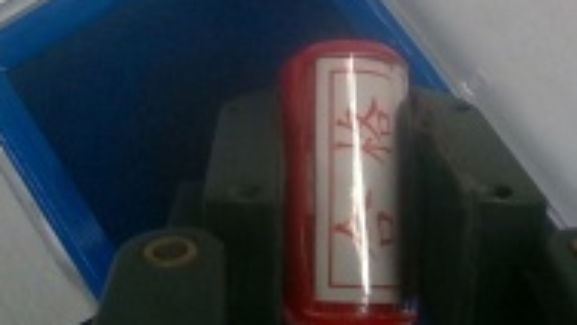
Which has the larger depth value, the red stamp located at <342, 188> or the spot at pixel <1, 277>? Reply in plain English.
The spot at pixel <1, 277> lies farther out.

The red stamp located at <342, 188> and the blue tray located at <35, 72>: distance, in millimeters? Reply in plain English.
Best guess: 77 mm.

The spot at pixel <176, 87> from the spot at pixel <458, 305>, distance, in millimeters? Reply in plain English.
That's roughly 80 mm.

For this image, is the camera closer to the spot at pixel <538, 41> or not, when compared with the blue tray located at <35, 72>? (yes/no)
No

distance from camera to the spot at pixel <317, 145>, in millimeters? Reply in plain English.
I'd estimate 93 mm.

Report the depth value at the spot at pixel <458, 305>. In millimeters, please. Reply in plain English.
It's 78 mm away.

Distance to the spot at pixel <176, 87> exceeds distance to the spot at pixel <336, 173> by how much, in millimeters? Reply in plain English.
46 mm farther.

